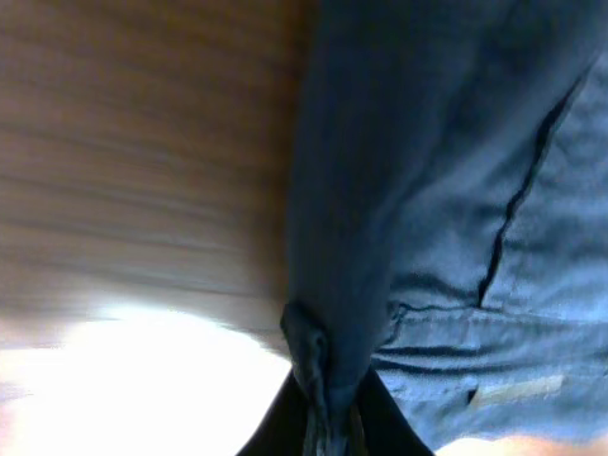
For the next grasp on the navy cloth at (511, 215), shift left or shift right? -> Right, as far as I can tell.
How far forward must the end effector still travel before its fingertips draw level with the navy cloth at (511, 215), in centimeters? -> Approx. 1.6 centimetres.
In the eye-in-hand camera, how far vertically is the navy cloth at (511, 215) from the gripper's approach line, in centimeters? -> Approximately 3.3 centimetres up.
